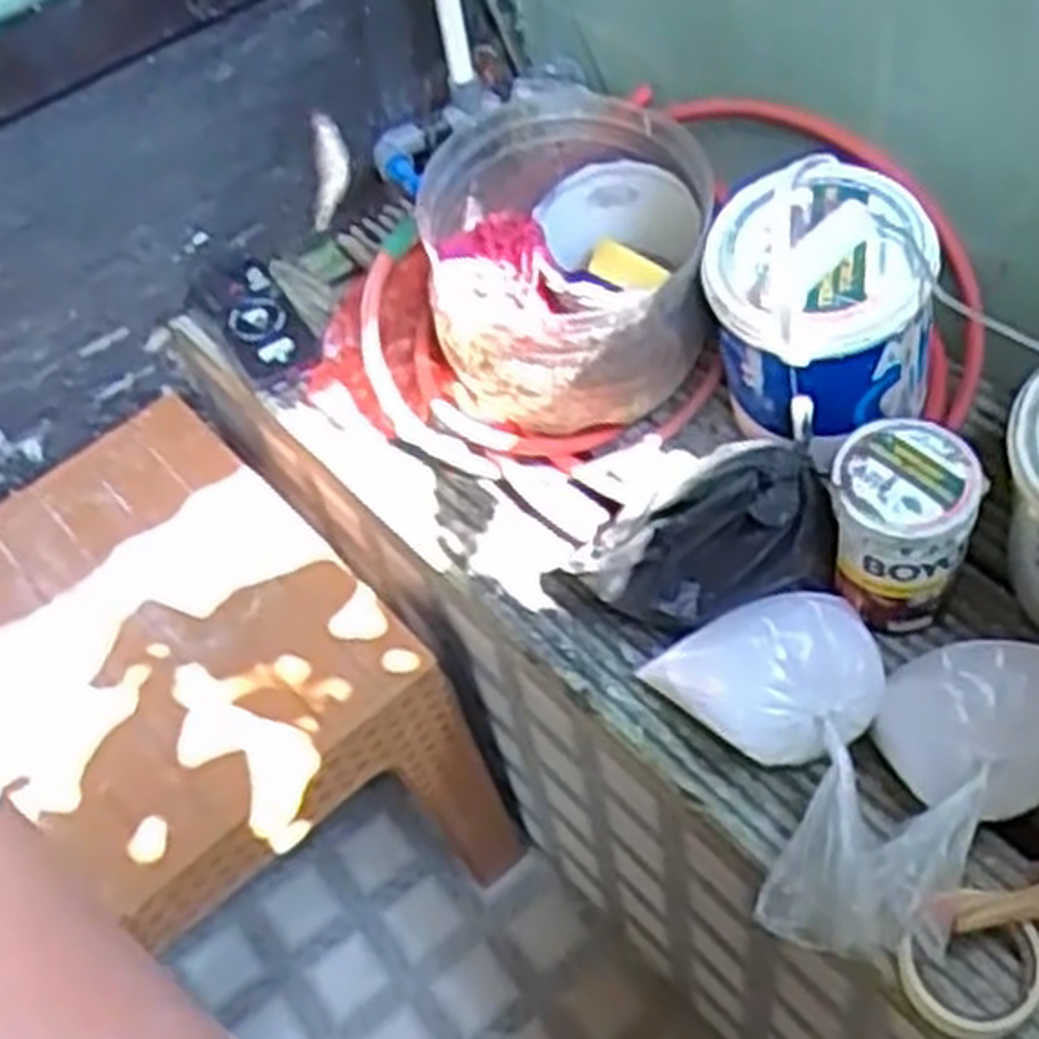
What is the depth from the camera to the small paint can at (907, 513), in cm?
105.0
